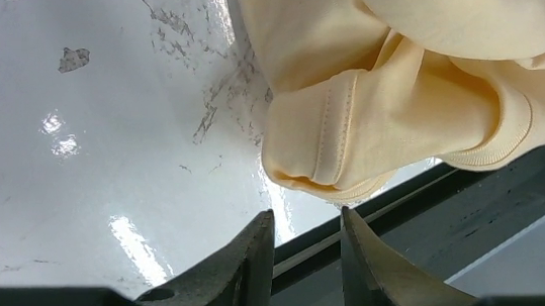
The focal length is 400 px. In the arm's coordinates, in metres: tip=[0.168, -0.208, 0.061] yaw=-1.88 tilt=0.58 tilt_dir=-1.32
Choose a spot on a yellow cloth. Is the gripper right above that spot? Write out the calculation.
Yellow cloth: pixel (503, 20)
Where the gripper would land: (279, 186)
Error right in the picture ≈ 0.062 m
Error up in the picture ≈ 0.068 m
Picture right, in the arm's axes = (cos(yaw), sin(yaw)) = (cos(-1.88), sin(-1.88)) = (-0.304, -0.953)
Picture up, in the arm's axes = (-sin(yaw), cos(yaw)) = (0.953, -0.304)
Move = error right × picture right + error up × picture up = 0.062 × (-0.304, -0.953) + 0.068 × (0.953, -0.304) = (0.046, -0.080) m
Target = tip + move = (0.168, -0.208) + (0.046, -0.080) = (0.214, -0.288) m
Distance to move = √(0.046² + (-0.080)²) = 0.092 m
Lined up (within 0.02 m)? 0.092 ≥ 0.02, so no
